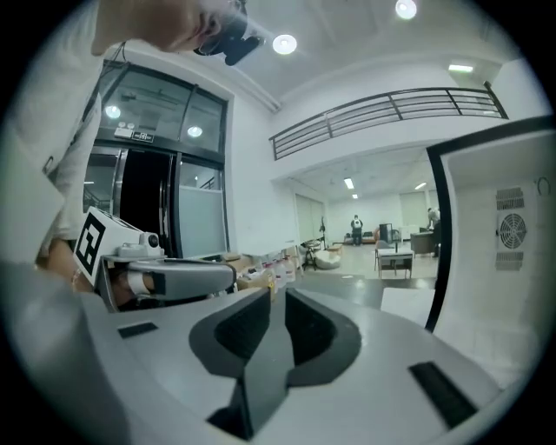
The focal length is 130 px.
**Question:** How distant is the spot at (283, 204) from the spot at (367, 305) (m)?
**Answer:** Roughly 3.07 m.

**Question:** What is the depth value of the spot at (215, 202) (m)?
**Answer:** Roughly 2.40 m.

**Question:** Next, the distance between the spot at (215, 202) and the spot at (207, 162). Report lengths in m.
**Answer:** Roughly 0.84 m.

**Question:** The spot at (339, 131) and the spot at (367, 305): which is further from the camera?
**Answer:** The spot at (339, 131).

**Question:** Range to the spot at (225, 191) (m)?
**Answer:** Roughly 2.49 m.

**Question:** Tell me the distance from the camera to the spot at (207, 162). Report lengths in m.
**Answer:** Roughly 2.25 m.

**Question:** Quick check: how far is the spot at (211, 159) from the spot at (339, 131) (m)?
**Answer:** Roughly 2.77 m.

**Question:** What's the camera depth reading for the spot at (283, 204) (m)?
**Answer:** Roughly 3.76 m.

